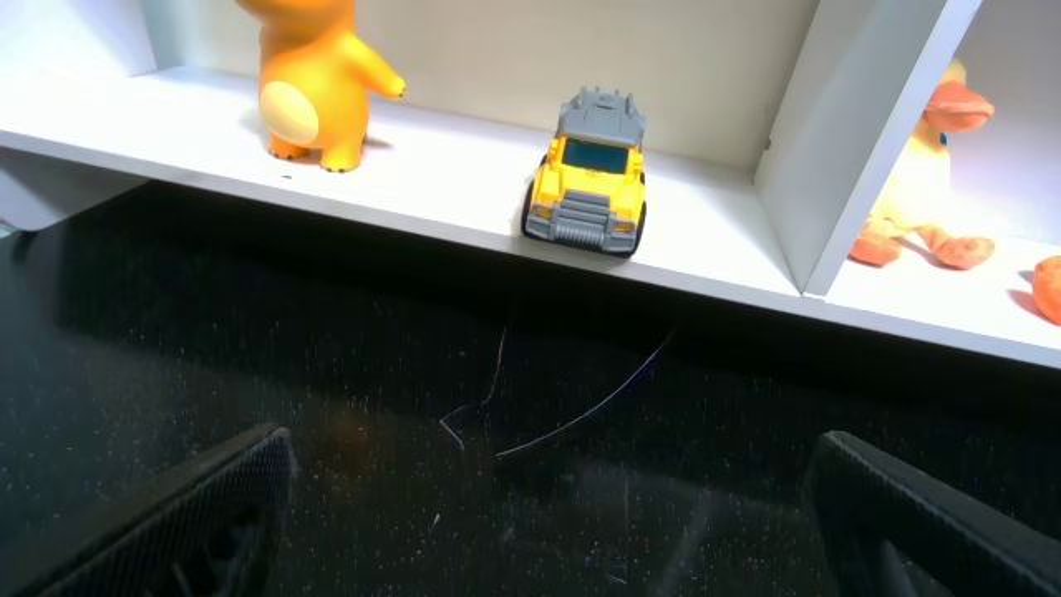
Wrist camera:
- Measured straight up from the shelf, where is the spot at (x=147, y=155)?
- 0 millimetres
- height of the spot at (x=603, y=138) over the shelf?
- 65 millimetres
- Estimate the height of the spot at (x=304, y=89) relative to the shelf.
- 54 millimetres
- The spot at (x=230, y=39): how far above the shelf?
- 28 millimetres
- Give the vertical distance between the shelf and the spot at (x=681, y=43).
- 83 millimetres
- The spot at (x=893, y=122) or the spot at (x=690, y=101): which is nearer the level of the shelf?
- the spot at (x=690, y=101)
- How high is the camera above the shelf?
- 150 millimetres
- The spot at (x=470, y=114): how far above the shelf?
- 0 millimetres
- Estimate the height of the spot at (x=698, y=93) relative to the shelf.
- 51 millimetres
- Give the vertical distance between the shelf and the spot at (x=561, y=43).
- 69 millimetres
